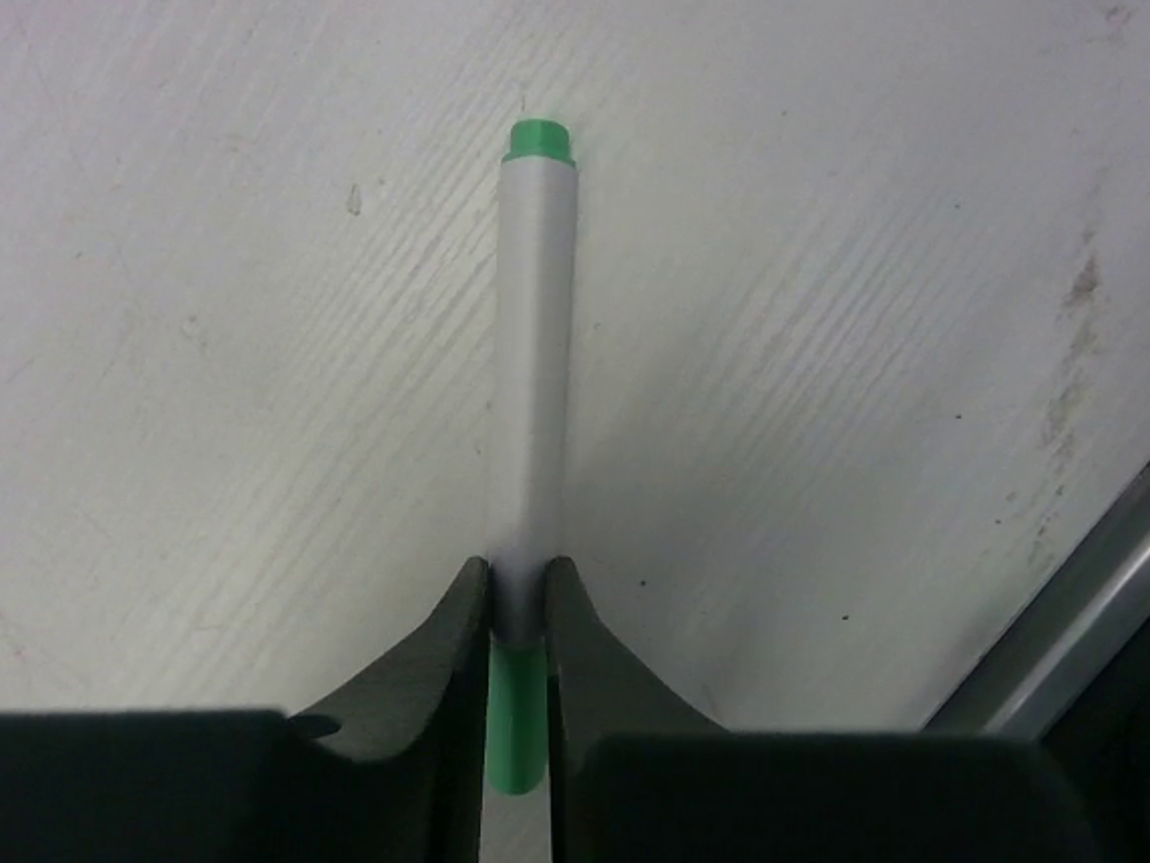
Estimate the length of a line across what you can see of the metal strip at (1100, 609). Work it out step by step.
Real span ~ 1.7 cm
Edges: (1056, 573), (1131, 636)
Span in the image = sqrt((1131 - 1056)**2 + (636 - 573)**2) = 98 px
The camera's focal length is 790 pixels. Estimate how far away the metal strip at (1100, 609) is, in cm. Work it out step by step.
Depth = focal length * real span / span in the image = 790 * 1.7 / 98 = 13.7 cm
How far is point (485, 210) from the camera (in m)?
0.14
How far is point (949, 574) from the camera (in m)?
0.15
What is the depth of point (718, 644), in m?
0.15
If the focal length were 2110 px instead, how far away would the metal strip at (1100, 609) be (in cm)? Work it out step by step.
Depth = focal length * real span / span in the image = 2110 * 1.7 / 98 = 36.6 cm
